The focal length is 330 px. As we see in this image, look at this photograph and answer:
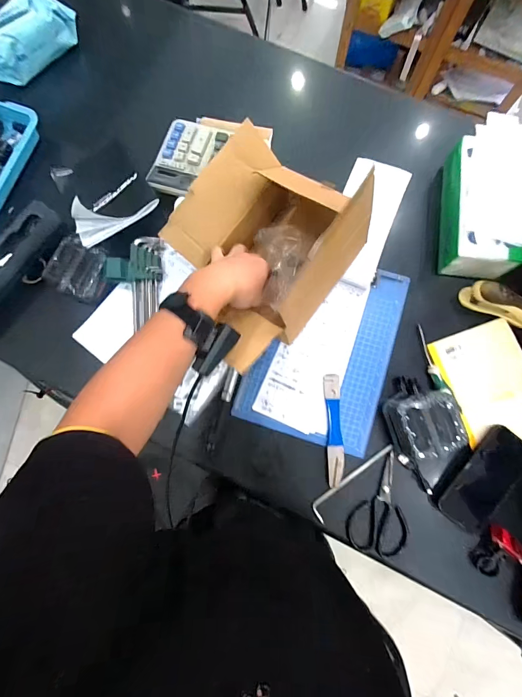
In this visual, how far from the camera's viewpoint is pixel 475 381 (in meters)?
0.57

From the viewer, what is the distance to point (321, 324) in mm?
566

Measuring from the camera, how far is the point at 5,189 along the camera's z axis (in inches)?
23.41

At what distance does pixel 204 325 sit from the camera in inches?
14.23

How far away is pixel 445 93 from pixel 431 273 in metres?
1.57

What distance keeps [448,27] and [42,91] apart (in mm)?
1540

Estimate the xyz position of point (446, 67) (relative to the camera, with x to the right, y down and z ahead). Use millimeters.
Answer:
(847, -1282, 1501)

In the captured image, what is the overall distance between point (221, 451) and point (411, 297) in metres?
0.41

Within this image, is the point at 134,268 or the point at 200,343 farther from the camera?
the point at 134,268

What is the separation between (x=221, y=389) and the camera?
53.5cm

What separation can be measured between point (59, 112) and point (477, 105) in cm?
177.7

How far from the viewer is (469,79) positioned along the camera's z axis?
1.48 m

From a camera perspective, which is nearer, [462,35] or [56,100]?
[56,100]

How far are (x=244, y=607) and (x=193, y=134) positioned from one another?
767 millimetres

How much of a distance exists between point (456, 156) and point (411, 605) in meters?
1.76

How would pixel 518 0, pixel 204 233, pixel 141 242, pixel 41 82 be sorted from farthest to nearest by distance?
pixel 518 0 → pixel 41 82 → pixel 141 242 → pixel 204 233

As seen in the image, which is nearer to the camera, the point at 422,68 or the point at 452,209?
the point at 452,209

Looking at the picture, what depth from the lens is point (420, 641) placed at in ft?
4.70

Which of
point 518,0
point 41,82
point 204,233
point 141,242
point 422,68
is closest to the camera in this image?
point 204,233

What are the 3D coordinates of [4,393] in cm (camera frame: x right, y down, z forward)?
(-102.1, 17.8, 131.1)

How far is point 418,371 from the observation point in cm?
54.0

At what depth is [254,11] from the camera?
1.73 meters

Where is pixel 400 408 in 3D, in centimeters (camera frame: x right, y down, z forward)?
(21.9, 9.5, 51.7)
